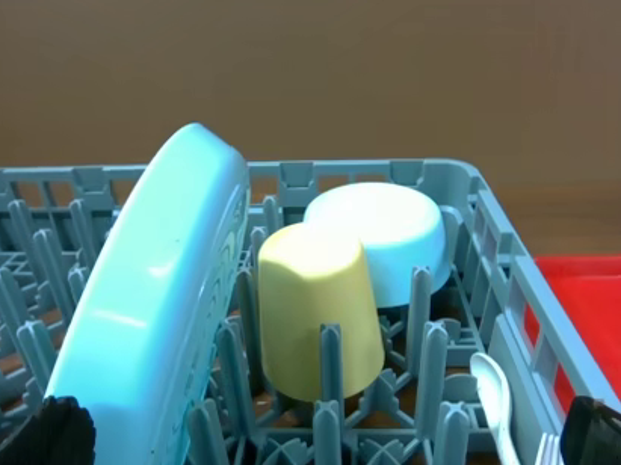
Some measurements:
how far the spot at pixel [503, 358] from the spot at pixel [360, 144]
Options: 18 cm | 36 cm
36 cm
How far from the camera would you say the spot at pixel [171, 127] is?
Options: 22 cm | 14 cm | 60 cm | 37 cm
60 cm
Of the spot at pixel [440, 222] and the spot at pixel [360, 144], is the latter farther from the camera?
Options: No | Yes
Yes
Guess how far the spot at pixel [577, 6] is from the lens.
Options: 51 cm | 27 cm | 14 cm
51 cm
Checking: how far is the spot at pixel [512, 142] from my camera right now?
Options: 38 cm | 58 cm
58 cm
